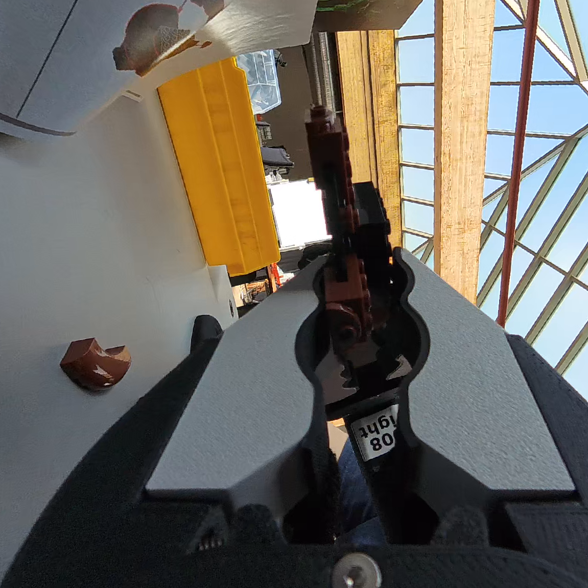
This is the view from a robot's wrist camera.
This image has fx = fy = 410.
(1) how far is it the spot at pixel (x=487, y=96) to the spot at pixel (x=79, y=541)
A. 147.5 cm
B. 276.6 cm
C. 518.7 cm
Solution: C. 518.7 cm
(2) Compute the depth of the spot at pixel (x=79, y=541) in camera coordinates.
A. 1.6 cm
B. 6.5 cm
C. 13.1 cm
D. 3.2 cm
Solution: B. 6.5 cm
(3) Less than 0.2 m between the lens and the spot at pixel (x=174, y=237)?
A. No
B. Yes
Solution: A. No
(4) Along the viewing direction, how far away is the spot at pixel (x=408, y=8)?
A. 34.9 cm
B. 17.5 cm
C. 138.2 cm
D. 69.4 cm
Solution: A. 34.9 cm
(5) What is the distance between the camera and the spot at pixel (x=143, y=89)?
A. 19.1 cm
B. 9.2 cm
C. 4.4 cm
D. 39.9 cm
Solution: D. 39.9 cm
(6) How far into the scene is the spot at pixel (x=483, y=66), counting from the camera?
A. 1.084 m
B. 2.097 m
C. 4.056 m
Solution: C. 4.056 m
